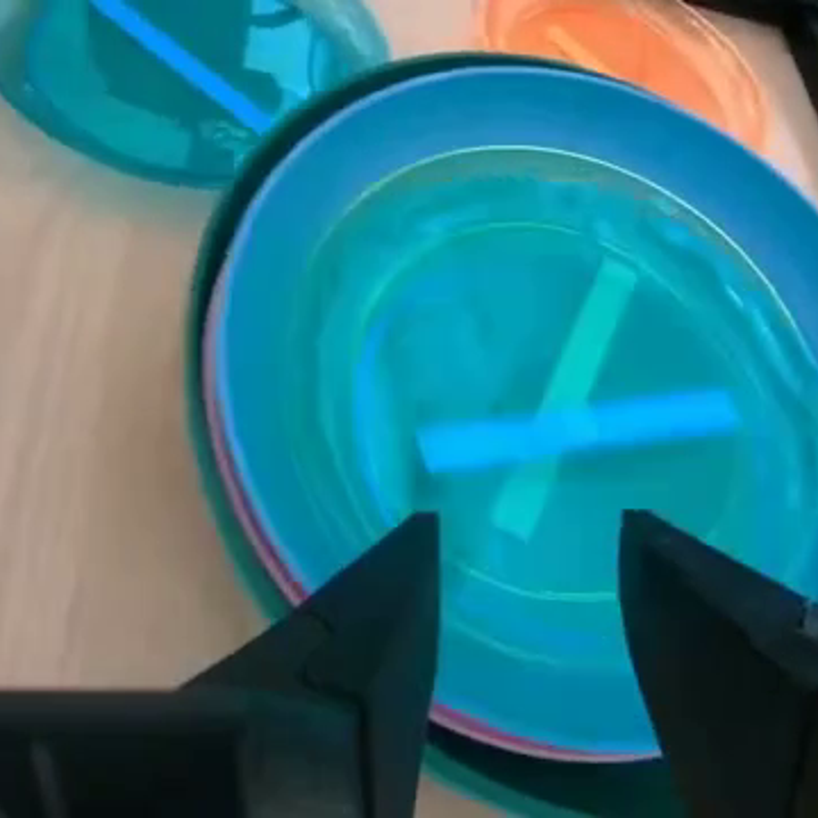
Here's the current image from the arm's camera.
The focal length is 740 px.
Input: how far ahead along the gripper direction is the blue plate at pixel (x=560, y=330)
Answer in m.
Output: Approx. 0.116m.
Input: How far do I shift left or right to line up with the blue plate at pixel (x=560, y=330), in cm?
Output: Estimate: 2.0cm right.
